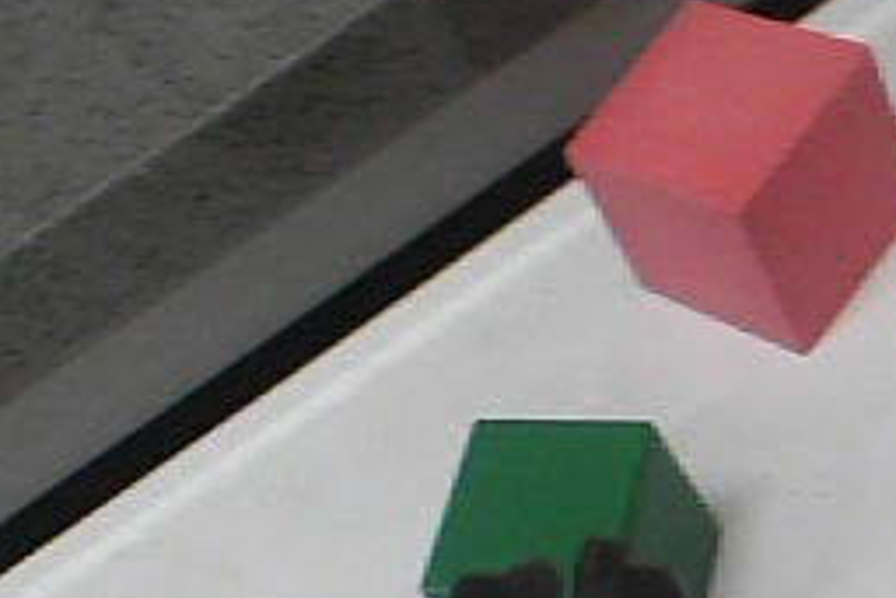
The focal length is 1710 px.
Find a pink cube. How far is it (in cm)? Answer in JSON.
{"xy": [747, 166], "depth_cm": 42.1}
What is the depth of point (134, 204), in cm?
46.4
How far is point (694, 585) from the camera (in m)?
0.415
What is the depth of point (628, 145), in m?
0.442
